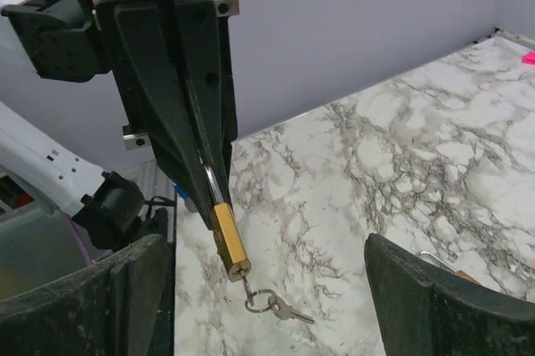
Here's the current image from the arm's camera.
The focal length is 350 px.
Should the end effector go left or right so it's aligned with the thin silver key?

Right.

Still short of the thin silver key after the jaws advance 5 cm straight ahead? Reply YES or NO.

YES.

